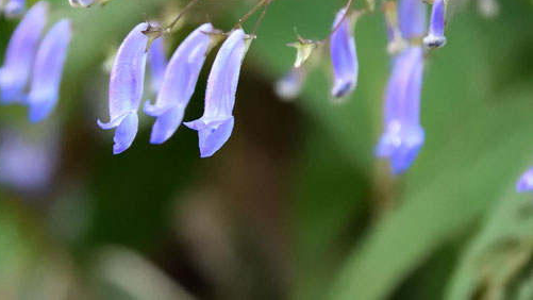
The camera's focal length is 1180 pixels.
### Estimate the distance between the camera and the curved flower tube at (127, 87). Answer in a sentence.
I'd estimate 6.4 inches.

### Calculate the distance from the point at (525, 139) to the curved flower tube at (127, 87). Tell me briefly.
Close to 3.4 inches.

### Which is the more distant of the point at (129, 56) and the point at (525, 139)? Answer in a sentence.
The point at (525, 139), it's more distant.

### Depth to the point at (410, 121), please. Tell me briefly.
About 6.9 inches from the camera.

